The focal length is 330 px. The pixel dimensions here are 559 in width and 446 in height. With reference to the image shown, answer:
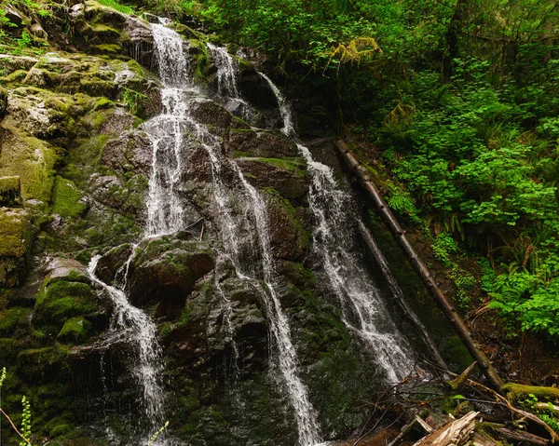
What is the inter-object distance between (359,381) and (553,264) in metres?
4.14

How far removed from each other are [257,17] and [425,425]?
9.61 meters

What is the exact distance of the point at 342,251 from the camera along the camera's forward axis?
7.50 m

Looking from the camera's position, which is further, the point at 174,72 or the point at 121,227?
the point at 174,72

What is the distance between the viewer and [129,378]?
4336mm

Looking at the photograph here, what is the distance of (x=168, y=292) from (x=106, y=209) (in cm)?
210

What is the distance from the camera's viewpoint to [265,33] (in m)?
9.23

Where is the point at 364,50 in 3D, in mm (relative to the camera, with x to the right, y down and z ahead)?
(2012, -4069, 7820)

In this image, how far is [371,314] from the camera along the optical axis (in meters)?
6.79

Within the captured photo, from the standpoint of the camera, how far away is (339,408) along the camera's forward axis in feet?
16.3

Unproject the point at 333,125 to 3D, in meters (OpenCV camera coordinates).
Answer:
(1.64, -2.99, 10.12)

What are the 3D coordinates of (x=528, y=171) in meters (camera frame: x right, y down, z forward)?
(5.28, -1.09, 7.02)

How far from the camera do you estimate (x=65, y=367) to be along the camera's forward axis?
13.2 feet

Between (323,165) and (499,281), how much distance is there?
4.67 m

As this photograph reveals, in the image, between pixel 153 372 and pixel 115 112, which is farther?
pixel 115 112

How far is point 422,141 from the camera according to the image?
8.38 metres

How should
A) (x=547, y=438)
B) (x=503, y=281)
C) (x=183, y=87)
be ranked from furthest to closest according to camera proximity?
1. (x=183, y=87)
2. (x=503, y=281)
3. (x=547, y=438)

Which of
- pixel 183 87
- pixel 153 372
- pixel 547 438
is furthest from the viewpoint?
pixel 183 87

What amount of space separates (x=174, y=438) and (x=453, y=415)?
3526mm

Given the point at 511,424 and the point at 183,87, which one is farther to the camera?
the point at 183,87

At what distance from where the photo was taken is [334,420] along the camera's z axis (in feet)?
15.9

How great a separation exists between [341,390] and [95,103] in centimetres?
713

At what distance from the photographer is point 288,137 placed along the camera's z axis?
9141 millimetres
